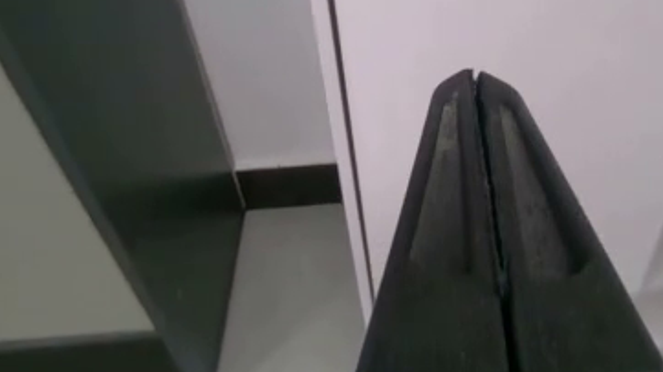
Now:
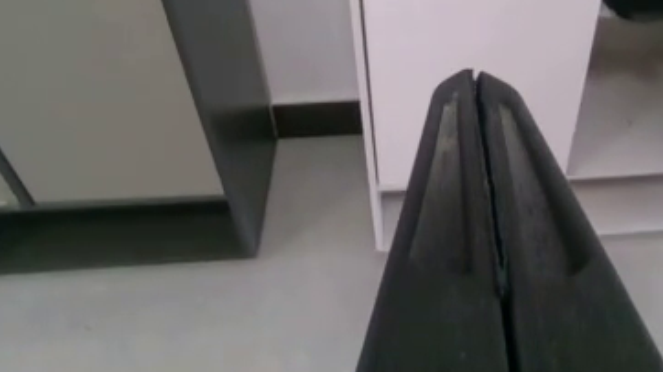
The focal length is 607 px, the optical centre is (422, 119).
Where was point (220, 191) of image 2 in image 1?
[144, 320]
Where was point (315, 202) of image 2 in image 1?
[292, 305]
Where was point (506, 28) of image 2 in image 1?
[571, 102]
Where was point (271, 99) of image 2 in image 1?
[234, 164]
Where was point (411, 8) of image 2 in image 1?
[420, 77]
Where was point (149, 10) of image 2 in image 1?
out of view
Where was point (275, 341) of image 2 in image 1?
out of view
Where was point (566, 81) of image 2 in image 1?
[656, 173]
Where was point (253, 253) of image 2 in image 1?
out of view
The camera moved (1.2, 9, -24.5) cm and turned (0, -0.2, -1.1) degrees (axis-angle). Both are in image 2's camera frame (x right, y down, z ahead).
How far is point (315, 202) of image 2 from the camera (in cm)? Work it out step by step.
Match in image 1: (292, 305)
Lens distortion: small
Without the rotation = (292, 305) rotated by (0, 0.2, 1.1) degrees = (291, 302)
Shift in y = 302 - 202 = 100 px
Pixels from centre = 302 - 119 = 183 px
Depth = (focal length * move down - pixels from centre * move ahead) / shift = (607 * 9 - 183 * (-24.5)) / 100 = (5463 - (-4483.5)) / 100 = 9946.5 / 100 = 99.5 cm
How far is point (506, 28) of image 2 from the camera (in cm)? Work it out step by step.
Match in image 1: (571, 102)
Lens distortion: small
Without the rotation = (571, 102) rotated by (0, 0.2, 1.1) degrees = (574, 105)
Shift in y = 105 - 28 = 77 px
Pixels from centre = 105 - 119 = -14 px
Depth = (focal length * move down - pixels from centre * move ahead) / shift = (607 * 9 - (-14) * (-24.5)) / 77 = (5463 - 343) / 77 = 5120 / 77 = 66.5 cm
